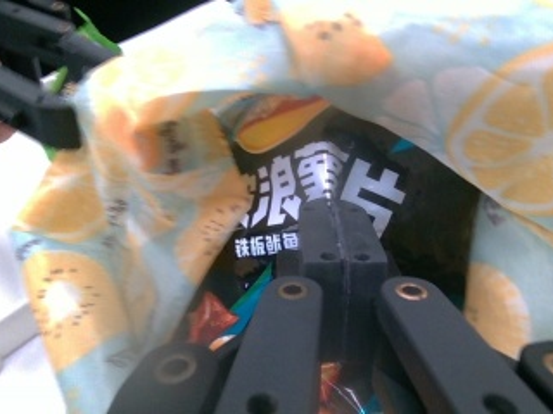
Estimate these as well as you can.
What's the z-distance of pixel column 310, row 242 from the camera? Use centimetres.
8.6 cm.
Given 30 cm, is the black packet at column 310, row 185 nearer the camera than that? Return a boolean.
True
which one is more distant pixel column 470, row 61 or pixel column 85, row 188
Pixel column 85, row 188, I'd say.
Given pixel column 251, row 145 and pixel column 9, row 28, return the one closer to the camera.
Pixel column 251, row 145 is nearer.
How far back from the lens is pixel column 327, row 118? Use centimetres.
About 14.1 cm from the camera.
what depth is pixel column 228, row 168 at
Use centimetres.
Its depth is about 14.0 cm.
